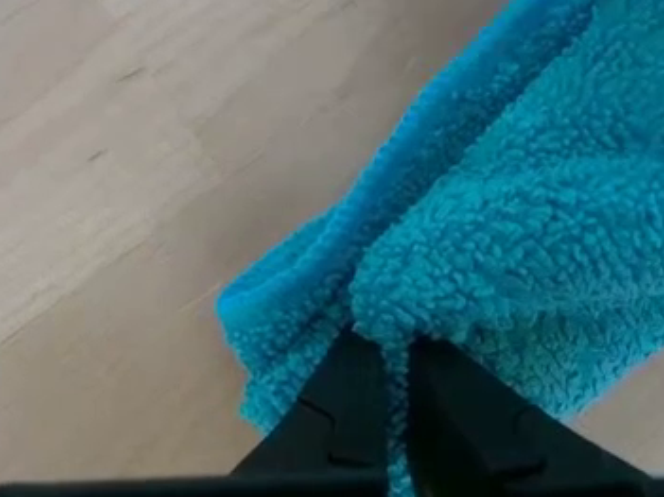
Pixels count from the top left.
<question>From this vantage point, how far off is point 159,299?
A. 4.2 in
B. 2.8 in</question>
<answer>A</answer>
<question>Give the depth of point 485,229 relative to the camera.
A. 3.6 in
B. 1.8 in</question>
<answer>A</answer>
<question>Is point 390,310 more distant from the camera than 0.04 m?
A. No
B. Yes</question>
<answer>B</answer>
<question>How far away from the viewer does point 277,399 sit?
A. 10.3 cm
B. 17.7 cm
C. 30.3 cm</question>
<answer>A</answer>
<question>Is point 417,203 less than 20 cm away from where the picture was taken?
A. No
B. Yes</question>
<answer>B</answer>
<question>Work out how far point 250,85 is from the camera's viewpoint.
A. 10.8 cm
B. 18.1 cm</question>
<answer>A</answer>
